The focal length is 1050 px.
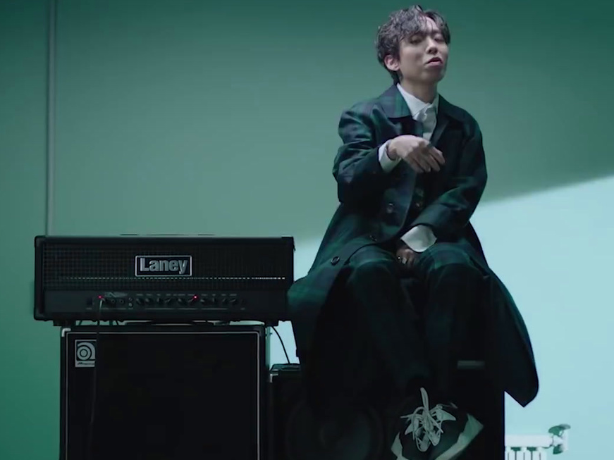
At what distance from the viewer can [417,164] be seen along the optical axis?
215 cm

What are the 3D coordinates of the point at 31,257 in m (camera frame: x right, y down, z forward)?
(-0.99, 0.10, 3.78)

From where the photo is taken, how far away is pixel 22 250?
3.78 meters

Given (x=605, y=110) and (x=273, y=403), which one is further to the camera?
(x=605, y=110)

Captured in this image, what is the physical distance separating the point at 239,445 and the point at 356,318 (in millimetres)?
363

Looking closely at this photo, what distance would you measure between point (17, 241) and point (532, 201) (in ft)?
6.11

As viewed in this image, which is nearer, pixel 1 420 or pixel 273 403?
pixel 273 403

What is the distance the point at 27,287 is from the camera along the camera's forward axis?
3.77 m

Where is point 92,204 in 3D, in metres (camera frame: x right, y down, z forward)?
(-0.77, -0.09, 3.79)

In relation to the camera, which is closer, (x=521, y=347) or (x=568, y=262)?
(x=521, y=347)

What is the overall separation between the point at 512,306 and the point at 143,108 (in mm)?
2070

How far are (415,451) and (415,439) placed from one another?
0.07ft

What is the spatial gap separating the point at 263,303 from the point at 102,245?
360mm

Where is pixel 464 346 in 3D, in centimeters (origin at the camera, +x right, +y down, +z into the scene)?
(32, 24, 213)

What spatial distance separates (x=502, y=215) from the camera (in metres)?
3.79

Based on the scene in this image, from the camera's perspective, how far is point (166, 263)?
2216 millimetres

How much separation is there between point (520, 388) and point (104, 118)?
2.21m

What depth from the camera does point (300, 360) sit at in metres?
2.14

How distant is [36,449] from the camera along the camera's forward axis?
3745 millimetres

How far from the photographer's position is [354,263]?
2.14 m

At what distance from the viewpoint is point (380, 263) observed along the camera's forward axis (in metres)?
2.10
